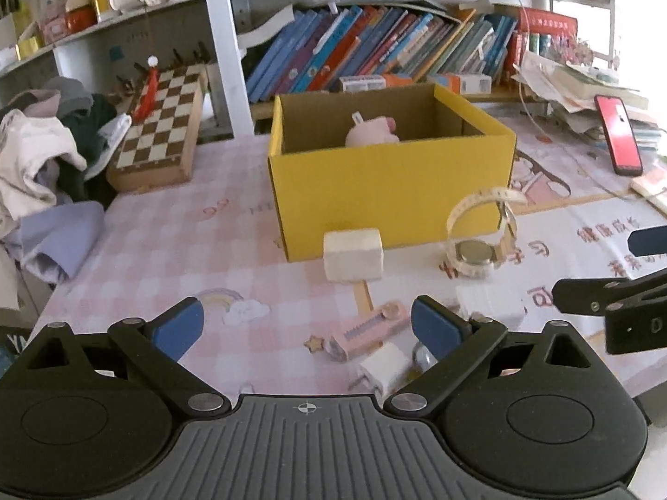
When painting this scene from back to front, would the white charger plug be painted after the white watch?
yes
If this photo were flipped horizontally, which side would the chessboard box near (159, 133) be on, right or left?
right
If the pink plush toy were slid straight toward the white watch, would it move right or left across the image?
right
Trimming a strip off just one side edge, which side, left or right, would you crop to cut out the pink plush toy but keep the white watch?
left
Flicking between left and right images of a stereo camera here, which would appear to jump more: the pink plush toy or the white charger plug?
the white charger plug
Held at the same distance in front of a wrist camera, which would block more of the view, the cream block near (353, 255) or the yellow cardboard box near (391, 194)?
the yellow cardboard box
